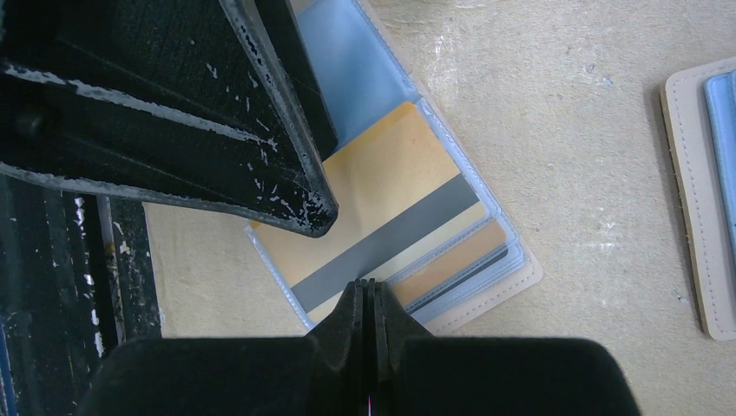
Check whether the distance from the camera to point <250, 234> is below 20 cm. yes
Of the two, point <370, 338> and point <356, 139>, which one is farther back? point <356, 139>
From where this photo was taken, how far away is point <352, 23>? 15.9 cm
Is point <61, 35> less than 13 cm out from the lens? yes
